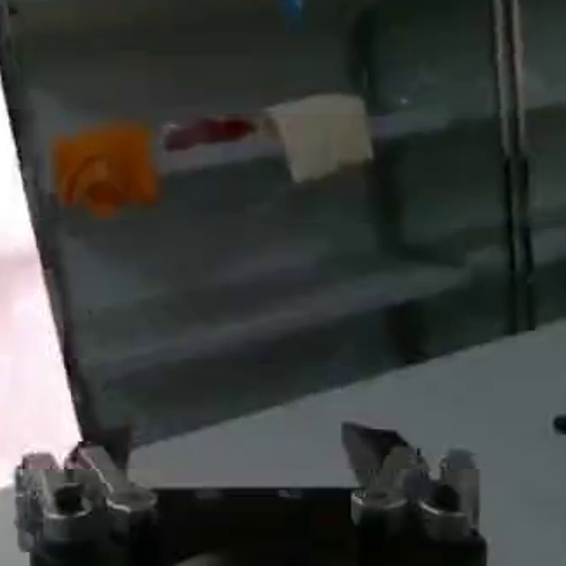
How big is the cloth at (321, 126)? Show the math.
Actual span ~ 15.4 cm
Opposite edges: (312, 97), (336, 169)
Apparent span = sqrt((336 - 312)**2 + (169 - 97)**2) = 76 px
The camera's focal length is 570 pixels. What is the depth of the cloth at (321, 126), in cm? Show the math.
Distance = focal length * actual span / apparent span = 570 * 15.4 / 76 = 115.5 cm
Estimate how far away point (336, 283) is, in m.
1.375
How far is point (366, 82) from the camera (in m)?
1.557
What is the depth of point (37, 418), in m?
1.686
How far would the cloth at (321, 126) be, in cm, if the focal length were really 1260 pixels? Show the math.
Distance = focal length * actual span / apparent span = 1260 * 15.4 / 76 = 255.3 cm
